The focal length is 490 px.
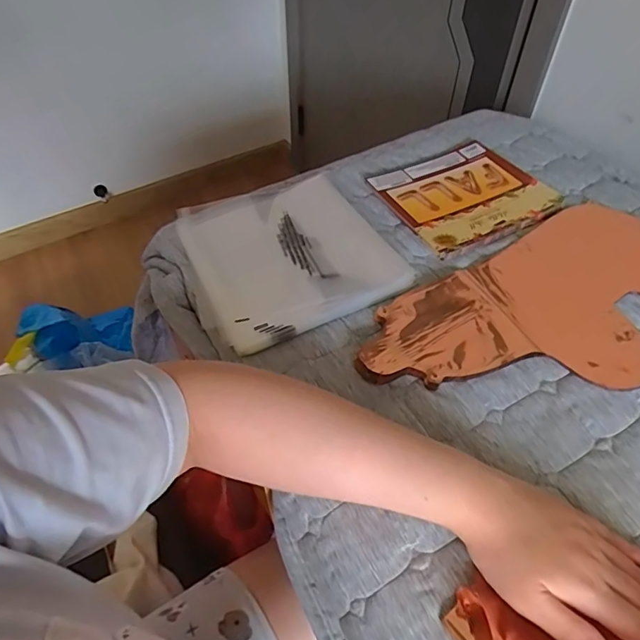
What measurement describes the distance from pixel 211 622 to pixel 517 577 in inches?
13.07

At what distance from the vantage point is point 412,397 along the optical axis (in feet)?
1.510

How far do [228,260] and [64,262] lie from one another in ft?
4.158

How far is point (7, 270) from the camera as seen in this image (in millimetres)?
1507

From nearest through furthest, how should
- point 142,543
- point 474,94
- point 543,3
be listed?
point 142,543 < point 543,3 < point 474,94

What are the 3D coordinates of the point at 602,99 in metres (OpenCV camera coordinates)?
(0.522, -0.407, 0.905)

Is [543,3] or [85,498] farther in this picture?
[543,3]

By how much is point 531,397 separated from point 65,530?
39.0 cm

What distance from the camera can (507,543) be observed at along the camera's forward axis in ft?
1.114

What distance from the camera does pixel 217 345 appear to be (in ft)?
1.608

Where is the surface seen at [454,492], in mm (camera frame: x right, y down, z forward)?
(97, 124, 358)

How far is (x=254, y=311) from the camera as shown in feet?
1.654

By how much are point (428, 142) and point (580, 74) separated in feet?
1.364

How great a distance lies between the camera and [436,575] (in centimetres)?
36.7

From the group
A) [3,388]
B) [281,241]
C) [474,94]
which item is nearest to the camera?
[3,388]

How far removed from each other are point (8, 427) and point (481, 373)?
384 mm

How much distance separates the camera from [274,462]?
369 mm

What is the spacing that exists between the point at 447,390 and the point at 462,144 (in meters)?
0.419

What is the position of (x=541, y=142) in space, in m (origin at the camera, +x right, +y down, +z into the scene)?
(0.330, -0.265, 0.729)

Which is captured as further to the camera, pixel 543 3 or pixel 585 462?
pixel 543 3

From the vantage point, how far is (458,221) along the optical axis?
60.1 centimetres

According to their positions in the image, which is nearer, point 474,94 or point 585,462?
point 585,462

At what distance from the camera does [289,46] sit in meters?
1.820
